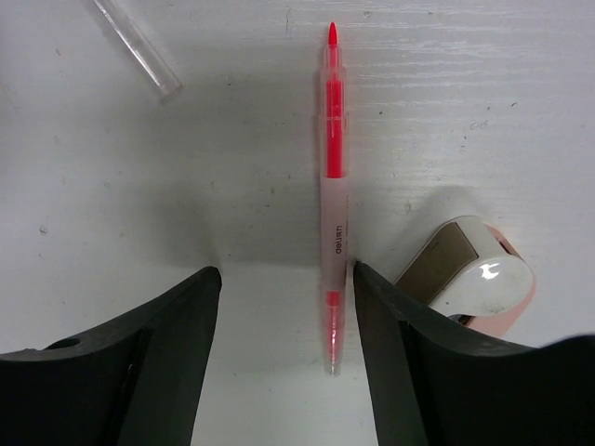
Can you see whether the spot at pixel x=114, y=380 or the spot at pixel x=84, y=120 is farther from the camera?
That's the spot at pixel x=84, y=120.
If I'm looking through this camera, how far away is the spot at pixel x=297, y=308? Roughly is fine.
Maybe 162 millimetres.
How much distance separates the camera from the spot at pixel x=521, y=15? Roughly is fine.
The camera is 103 millimetres from the spot at pixel x=521, y=15.
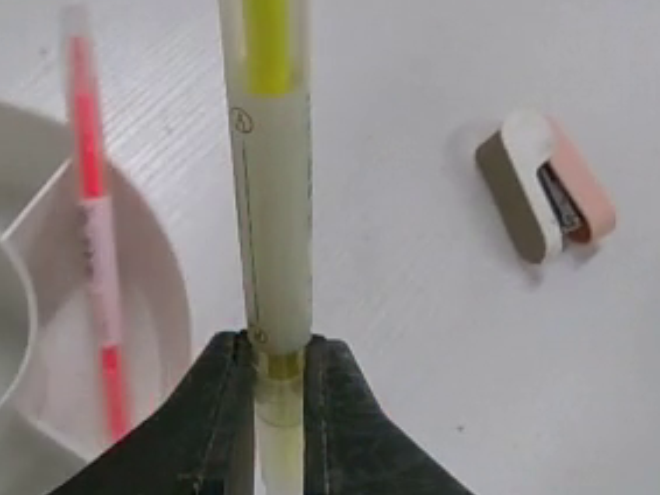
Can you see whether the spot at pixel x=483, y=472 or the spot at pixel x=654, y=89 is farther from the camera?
That's the spot at pixel x=654, y=89.
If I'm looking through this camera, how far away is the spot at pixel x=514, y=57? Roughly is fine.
Maybe 432 millimetres.
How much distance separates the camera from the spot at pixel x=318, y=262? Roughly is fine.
The camera is 375 millimetres from the spot at pixel x=318, y=262.
